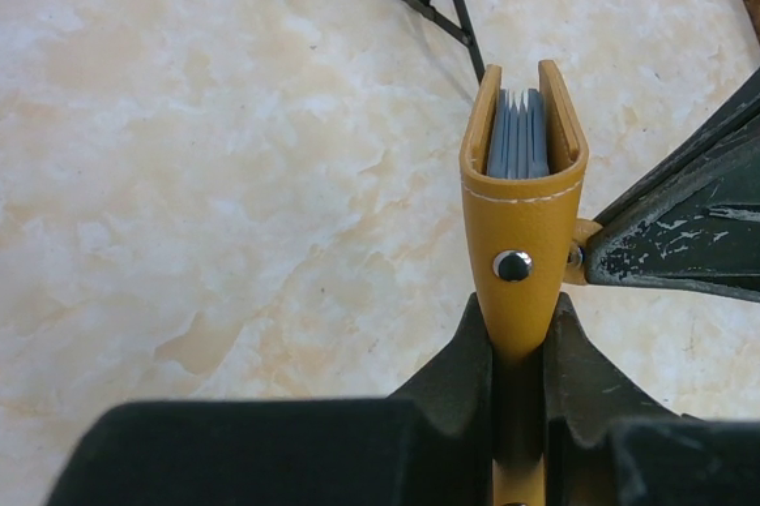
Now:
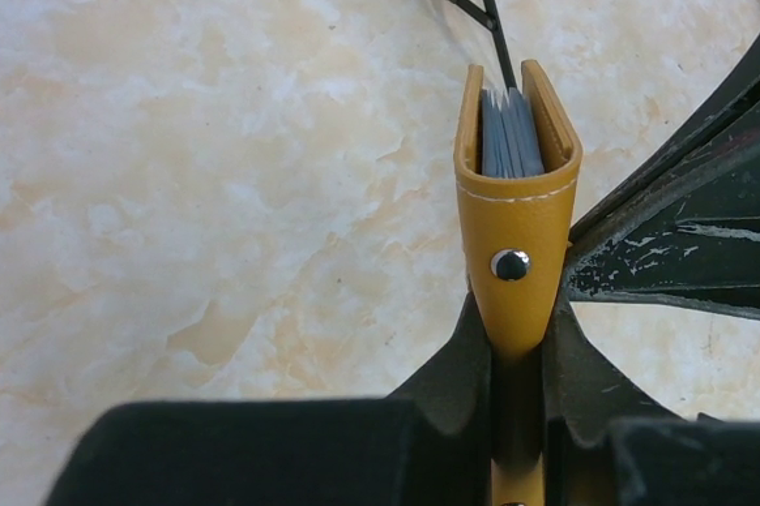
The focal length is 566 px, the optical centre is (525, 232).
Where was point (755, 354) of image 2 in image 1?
[738, 354]
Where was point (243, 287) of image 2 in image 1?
[229, 299]
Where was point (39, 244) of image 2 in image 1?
[31, 261]
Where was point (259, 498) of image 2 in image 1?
on the gripper
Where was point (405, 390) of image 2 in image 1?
on the gripper
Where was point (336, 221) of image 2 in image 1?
[319, 233]
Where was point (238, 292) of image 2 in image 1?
[224, 304]
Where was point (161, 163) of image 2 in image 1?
[148, 181]
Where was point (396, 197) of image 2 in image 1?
[377, 209]
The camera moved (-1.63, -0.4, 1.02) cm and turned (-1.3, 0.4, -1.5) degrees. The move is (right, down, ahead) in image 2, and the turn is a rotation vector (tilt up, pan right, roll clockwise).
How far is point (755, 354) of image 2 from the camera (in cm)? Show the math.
In image 1: (738, 354)
Lens distortion: small
With the camera's turn undone = (738, 354) rotated by (1.3, -0.4, 1.5) degrees = (729, 346)
Shift in x = 729 - 755 = -26 px
Pixels from centre = 729 - 525 = 204 px
Depth = (focal length · move right - pixels from centre · move ahead) / shift = (566 · (-1.63) - 204 · 1.02) / (-26) = (-922.58 - 208.08) / (-26) = -1130.66 / (-26) = 43.5 cm
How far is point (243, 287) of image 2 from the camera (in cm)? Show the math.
In image 1: (229, 299)
Lens distortion: small
With the camera's turn undone = (229, 299) rotated by (1.3, -0.4, 1.5) degrees = (223, 278)
Shift in x = 223 - 243 = -20 px
Pixels from centre = 223 - 525 = -302 px
Depth = (focal length · move right - pixels from centre · move ahead) / shift = (566 · (-1.63) - (-302) · 1.02) / (-20) = (-922.58 - (-308.04)) / (-20) = -614.54 / (-20) = 30.7 cm
